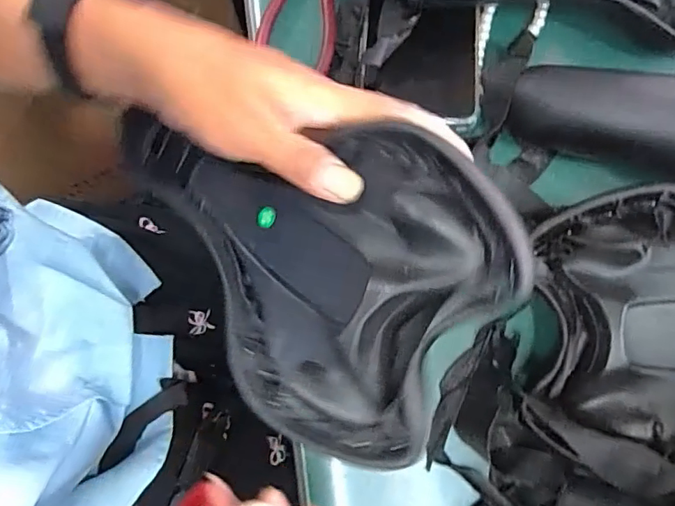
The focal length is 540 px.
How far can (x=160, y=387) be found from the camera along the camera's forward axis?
0.484 metres

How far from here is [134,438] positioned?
458mm

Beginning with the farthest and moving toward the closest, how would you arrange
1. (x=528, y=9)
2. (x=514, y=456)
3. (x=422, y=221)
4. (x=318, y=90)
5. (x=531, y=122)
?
1. (x=528, y=9)
2. (x=531, y=122)
3. (x=514, y=456)
4. (x=318, y=90)
5. (x=422, y=221)

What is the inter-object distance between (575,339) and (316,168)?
173 millimetres

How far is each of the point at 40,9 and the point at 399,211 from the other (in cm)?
19.7

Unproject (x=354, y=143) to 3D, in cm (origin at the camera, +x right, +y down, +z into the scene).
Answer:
(0.8, -4.9, 24.5)

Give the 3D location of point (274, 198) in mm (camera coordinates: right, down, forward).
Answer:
(-33, -28, 281)

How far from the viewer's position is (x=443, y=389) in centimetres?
32.1

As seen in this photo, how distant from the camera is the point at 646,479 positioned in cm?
26.4

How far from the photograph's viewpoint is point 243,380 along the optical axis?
0.270 meters

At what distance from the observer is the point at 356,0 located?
375 mm

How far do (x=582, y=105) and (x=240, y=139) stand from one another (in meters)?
0.214

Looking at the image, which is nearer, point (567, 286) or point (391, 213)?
point (391, 213)

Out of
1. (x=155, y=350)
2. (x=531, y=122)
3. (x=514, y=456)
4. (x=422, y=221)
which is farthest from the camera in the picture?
(x=155, y=350)

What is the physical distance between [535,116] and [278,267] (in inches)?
7.57

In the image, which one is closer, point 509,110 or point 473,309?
point 473,309

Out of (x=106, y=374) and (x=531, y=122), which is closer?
(x=531, y=122)

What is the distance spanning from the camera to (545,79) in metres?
0.338

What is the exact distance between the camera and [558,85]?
1.099 ft

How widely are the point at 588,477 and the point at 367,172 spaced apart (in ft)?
0.732

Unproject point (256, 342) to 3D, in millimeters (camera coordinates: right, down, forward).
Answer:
(-41, 45, 272)

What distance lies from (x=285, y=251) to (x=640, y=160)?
0.735 ft

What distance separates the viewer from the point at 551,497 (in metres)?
0.304
